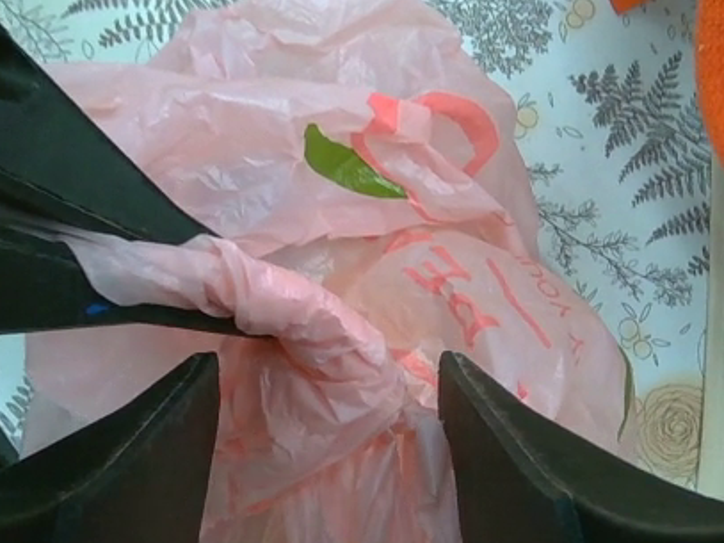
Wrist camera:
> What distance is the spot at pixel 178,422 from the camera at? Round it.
About 0.11 metres.
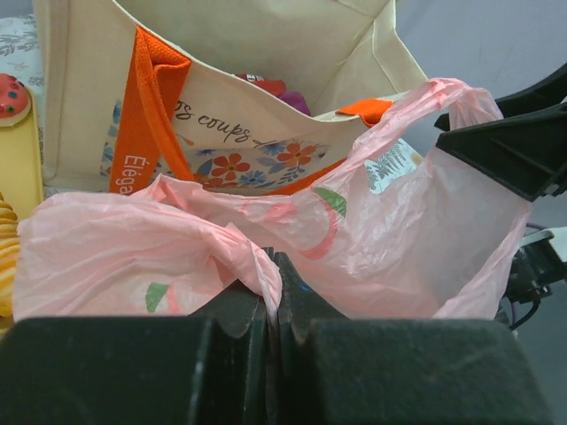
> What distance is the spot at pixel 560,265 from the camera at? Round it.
About 0.43 metres.
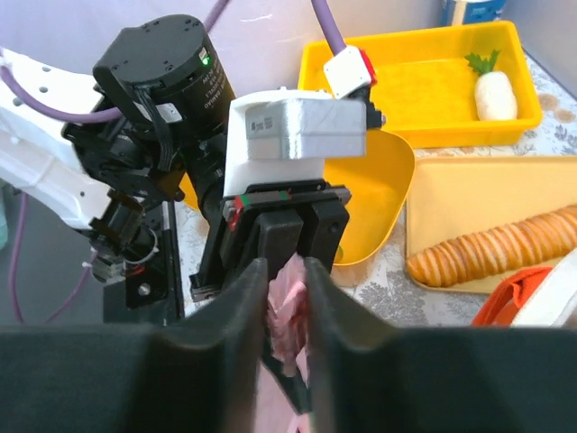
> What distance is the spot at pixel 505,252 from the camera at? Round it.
About 0.45 metres.
